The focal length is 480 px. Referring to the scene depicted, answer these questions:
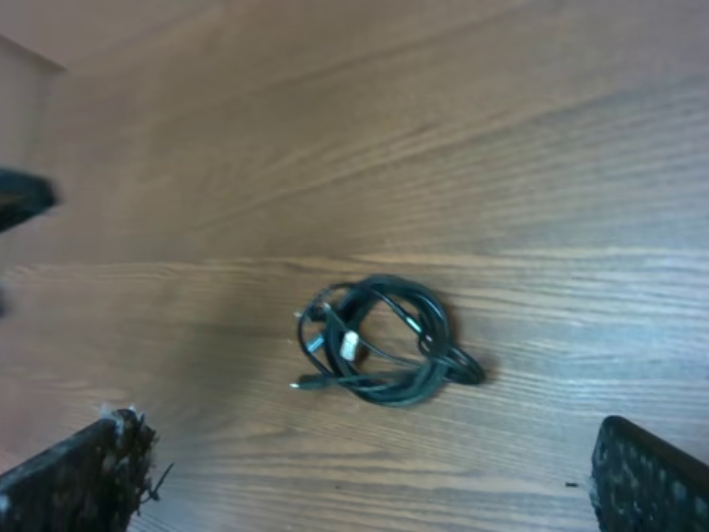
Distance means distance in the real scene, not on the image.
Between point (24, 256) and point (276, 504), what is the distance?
0.686 meters

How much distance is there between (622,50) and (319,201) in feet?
0.944

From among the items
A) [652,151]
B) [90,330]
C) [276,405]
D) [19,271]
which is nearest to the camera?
[652,151]

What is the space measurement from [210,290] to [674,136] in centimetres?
46.1

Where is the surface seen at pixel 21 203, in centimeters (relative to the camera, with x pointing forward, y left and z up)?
(26.7, 18.0, 3.4)

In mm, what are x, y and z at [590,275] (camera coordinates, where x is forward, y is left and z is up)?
(324, -164, -7)

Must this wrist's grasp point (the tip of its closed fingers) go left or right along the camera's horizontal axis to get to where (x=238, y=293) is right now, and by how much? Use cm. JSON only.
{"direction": "left", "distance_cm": 12.8}

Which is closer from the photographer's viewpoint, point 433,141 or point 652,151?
point 652,151

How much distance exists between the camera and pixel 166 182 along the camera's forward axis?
2.122ft

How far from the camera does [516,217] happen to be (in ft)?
1.191

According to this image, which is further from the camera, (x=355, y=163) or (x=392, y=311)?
(x=355, y=163)

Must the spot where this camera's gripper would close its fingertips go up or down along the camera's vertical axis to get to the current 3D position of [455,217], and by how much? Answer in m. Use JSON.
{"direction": "up", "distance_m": 0.074}

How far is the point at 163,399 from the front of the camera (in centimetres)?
55.6

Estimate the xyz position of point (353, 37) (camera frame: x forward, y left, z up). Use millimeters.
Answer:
(505, 0, 241)

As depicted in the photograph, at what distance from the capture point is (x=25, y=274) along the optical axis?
2.716 ft

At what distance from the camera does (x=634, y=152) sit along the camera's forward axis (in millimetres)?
323

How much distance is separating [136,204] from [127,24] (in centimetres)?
31.3

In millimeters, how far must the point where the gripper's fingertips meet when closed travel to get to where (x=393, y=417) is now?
307

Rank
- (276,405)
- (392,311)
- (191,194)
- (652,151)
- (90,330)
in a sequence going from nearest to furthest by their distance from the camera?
(652,151), (392,311), (276,405), (191,194), (90,330)

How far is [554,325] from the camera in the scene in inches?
13.02

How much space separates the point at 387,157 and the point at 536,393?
243 millimetres

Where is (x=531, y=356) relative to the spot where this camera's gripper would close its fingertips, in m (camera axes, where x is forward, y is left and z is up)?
(0.241, -0.122, -0.030)

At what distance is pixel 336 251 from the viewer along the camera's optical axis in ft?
1.499

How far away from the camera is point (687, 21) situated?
32.1 centimetres

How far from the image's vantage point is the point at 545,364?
330 mm

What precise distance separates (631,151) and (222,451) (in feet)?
1.483

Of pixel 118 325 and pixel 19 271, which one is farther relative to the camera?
pixel 19 271
